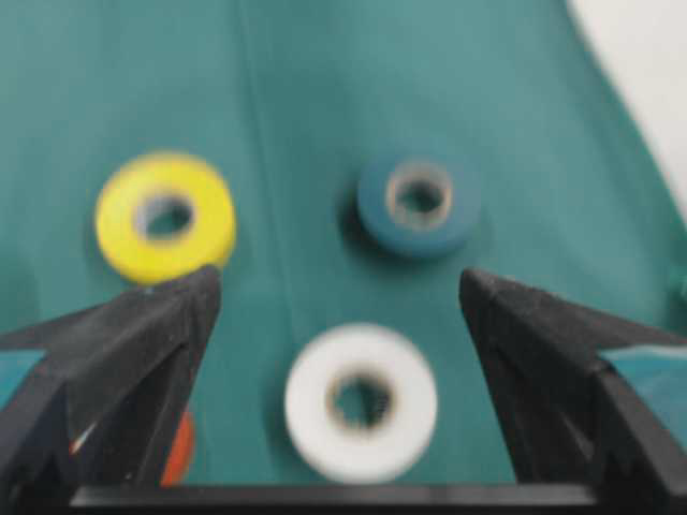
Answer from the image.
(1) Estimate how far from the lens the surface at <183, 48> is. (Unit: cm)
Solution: 45.7 centimeters.
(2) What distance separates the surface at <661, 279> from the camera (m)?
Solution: The surface at <661, 279> sits about 0.398 meters away.
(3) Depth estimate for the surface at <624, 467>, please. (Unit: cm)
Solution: Its depth is about 8.7 centimeters.
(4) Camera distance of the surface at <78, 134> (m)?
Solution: Roughly 0.427 meters.
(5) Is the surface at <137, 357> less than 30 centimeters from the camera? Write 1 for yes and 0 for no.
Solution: 1
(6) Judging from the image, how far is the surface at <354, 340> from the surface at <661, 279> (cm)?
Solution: Just about 18.7 centimeters.
